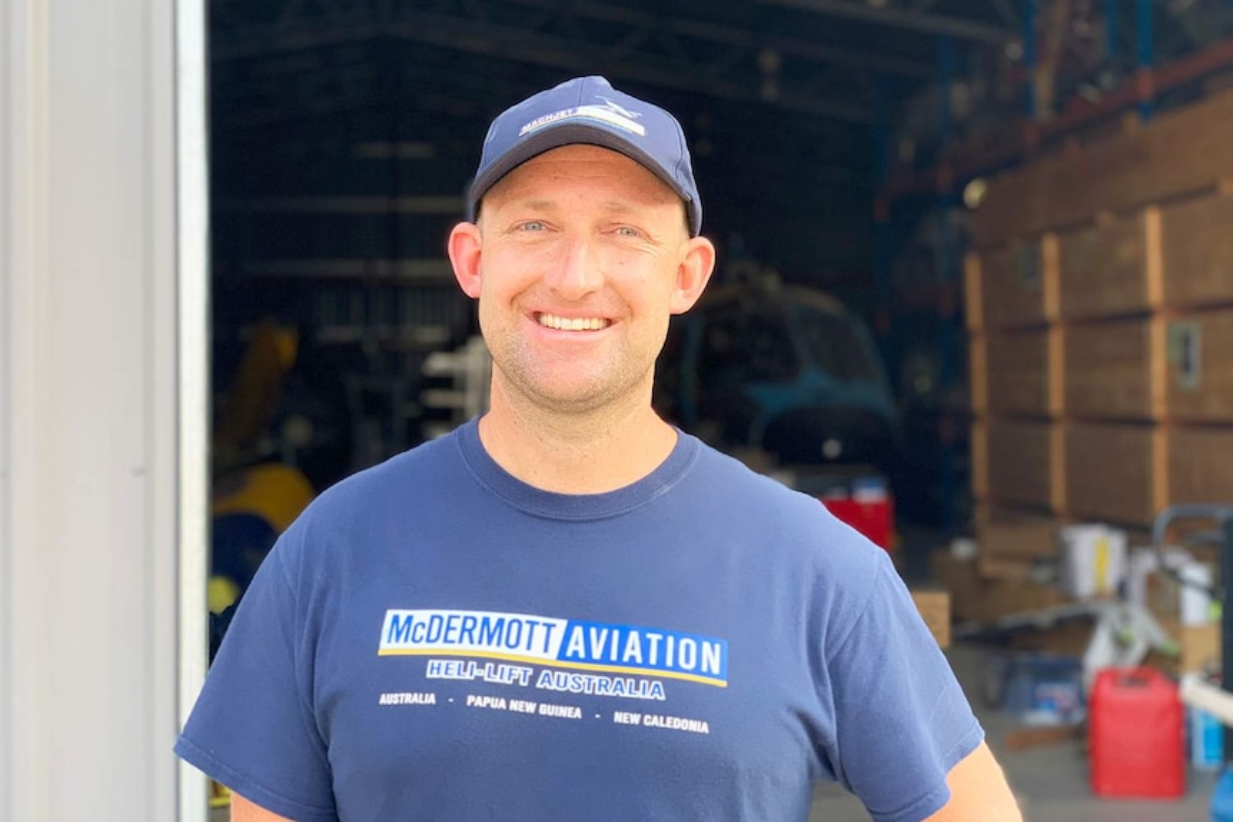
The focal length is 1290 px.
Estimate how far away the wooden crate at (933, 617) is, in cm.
319.3
